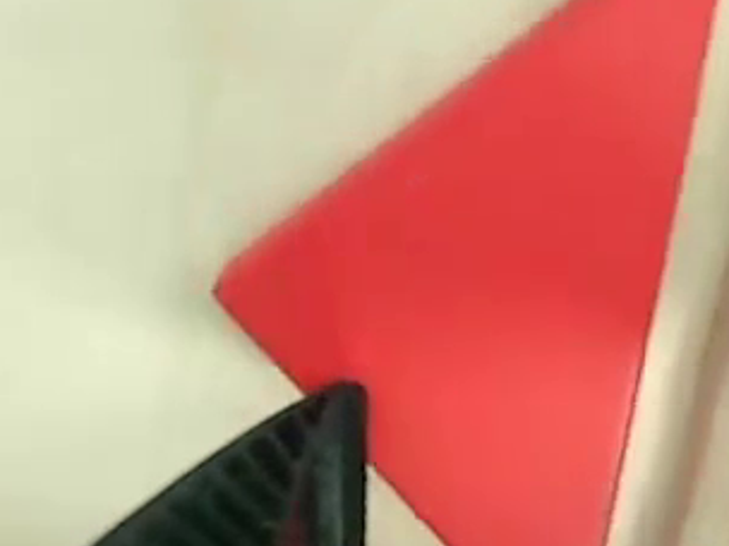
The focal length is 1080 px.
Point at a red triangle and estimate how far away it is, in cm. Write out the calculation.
Location: (471, 274)
Edges: (295, 212), (657, 284)
Span in the image = sqrt((657 - 295)**2 + (284 - 212)**2) = 369 px
Real span ~ 4.1 cm
Distance from the camera = focal length * real span / span in the image = 1080 * 4.1 / 369 = 12.0 cm
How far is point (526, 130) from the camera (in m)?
0.115
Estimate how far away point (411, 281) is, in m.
0.121
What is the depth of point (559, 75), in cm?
11.2
